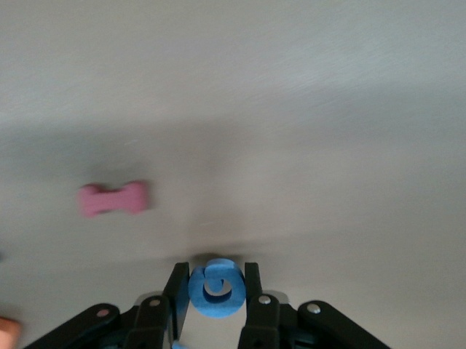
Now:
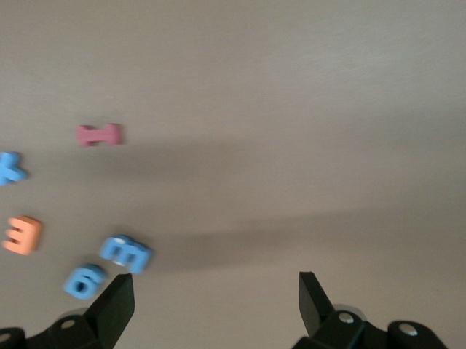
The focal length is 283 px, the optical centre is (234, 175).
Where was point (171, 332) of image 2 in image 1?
out of view
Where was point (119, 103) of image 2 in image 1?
[144, 153]
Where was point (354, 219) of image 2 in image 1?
[451, 293]
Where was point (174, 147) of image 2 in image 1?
[224, 213]
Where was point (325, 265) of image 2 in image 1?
out of view
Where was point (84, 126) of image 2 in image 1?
[91, 188]
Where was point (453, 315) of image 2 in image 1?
out of view
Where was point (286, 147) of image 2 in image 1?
[375, 208]
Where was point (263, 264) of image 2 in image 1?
out of view
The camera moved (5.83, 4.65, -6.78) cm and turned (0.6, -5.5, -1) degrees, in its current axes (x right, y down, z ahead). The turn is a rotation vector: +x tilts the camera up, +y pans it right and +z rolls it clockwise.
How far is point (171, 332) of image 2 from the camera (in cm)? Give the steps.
Match in image 1: out of view, so can't triangulate
Depth by eye ≈ 26.7 cm
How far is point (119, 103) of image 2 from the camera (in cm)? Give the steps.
Match in image 1: (144, 153)
Lens distortion: small
With the camera's turn undone = (144, 153) rotated by (-0.6, 5.5, 1) degrees = (174, 155)
Parallax in x = 174 − 119 = 55 px
Pixels from centre = 174 − 234 = -60 px
Depth = (focal length × move right − pixels from centre × move ahead) ÷ parallax = (283 × 5.83 − (-60) × (-6.78)) ÷ 55 = (1649.89 − 406.8) ÷ 55 = 1243.09 ÷ 55 = 22.6 cm
